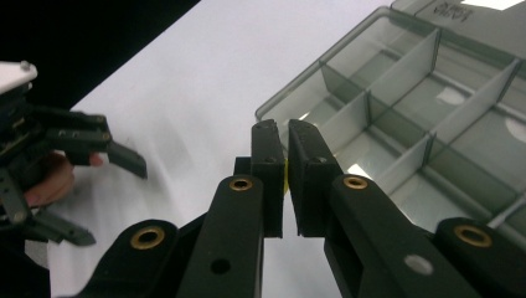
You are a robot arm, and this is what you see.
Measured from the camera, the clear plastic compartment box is 190 mm away.
